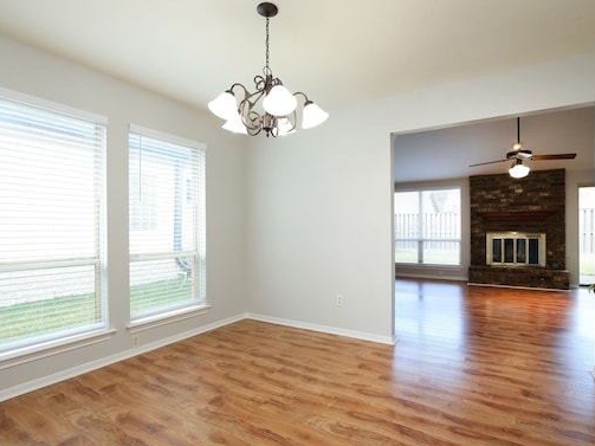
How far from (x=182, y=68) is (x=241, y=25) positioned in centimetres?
88

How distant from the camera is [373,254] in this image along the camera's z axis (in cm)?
367

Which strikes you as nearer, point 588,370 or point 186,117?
point 588,370

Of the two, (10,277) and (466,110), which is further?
(466,110)

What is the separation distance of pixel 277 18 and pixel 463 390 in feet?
9.90

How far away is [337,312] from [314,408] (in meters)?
1.71

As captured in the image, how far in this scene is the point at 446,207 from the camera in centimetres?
848

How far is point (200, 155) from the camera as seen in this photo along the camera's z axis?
4023 mm

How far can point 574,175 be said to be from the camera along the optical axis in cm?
698

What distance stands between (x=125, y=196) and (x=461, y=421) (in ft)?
10.8

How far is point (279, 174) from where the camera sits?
436cm

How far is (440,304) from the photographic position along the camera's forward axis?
5.44 meters

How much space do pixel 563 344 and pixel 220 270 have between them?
3.95 metres

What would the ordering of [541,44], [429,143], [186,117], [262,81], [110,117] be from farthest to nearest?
[429,143]
[186,117]
[110,117]
[541,44]
[262,81]

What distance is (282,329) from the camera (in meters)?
4.09

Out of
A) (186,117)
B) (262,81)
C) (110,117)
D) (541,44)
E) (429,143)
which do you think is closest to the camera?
(262,81)

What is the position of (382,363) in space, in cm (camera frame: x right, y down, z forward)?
(78, 130, 300)

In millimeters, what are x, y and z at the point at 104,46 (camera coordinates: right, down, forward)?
(-1513, -1380, 2644)

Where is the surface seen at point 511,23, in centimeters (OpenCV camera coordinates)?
(149, -139, 232)

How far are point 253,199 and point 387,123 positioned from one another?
2.00m

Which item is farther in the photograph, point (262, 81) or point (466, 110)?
point (466, 110)

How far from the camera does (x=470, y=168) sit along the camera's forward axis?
732cm

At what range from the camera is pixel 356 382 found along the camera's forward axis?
8.62ft
